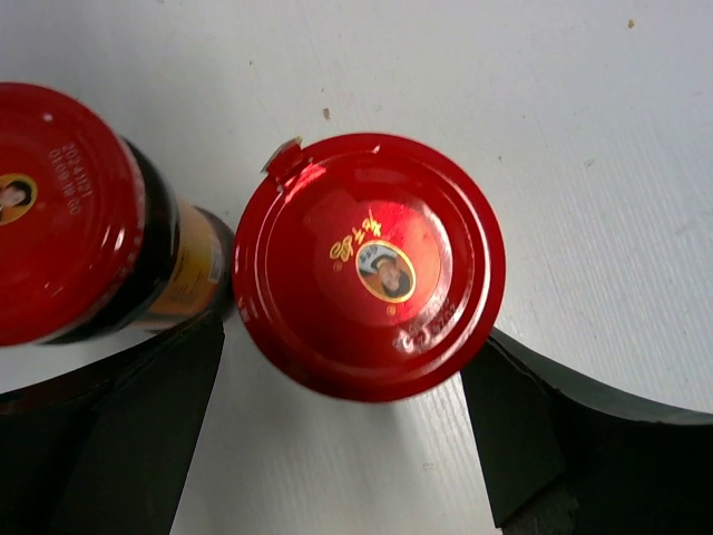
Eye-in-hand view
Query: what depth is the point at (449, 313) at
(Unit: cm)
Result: 10.0 cm.
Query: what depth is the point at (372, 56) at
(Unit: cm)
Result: 25.2 cm.
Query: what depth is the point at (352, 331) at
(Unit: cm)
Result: 9.9 cm.
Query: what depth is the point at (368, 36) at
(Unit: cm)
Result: 25.3 cm.
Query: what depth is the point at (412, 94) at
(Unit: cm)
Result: 25.0 cm.
